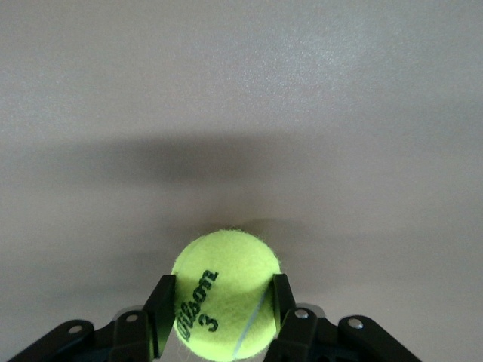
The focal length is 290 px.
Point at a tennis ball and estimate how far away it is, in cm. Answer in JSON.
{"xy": [223, 271], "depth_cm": 13.7}
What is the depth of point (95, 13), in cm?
16.0
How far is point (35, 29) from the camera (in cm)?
16.3
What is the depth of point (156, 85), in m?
0.168
